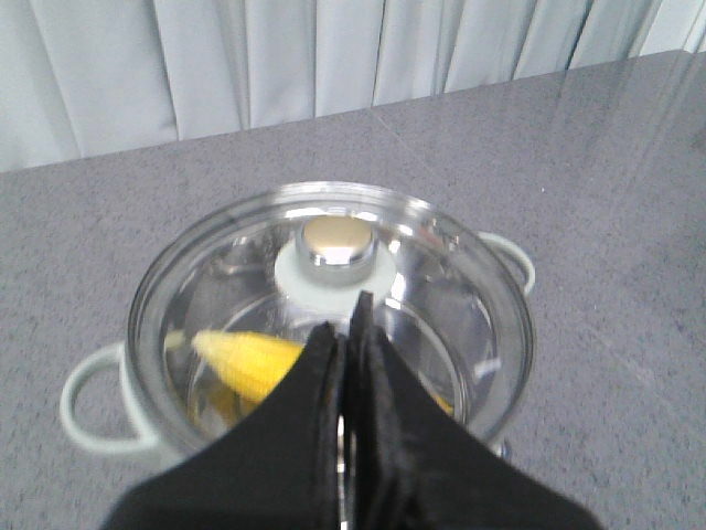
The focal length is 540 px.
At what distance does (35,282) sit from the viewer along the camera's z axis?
0.508m

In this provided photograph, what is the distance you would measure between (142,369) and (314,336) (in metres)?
0.209

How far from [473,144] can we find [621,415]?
412mm

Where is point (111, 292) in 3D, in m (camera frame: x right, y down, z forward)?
(-0.224, 0.048, 0.504)

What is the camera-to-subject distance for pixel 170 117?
2.232 feet

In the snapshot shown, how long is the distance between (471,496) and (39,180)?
683 mm

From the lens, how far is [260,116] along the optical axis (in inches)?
29.08

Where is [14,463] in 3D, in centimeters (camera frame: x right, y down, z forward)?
(-23.8, 15.6, 38.1)

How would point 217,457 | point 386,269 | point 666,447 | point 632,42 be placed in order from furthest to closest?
point 632,42
point 666,447
point 386,269
point 217,457

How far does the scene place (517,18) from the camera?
82.3cm

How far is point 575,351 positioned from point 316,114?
0.477 m

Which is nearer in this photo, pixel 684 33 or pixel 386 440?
pixel 386 440

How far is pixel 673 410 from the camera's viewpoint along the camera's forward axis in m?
0.447

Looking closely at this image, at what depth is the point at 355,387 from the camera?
10.7 centimetres

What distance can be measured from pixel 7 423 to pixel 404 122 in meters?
0.586

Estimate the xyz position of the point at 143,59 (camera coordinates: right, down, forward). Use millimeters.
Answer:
(-238, -206, 619)

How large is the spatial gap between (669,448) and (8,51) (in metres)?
0.703

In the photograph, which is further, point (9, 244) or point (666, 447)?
point (9, 244)

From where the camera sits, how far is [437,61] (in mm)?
814

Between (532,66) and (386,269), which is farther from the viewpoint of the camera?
(532,66)

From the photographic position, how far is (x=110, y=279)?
0.515 metres

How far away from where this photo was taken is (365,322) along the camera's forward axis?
11.4cm

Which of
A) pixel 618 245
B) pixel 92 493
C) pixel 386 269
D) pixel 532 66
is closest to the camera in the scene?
pixel 386 269
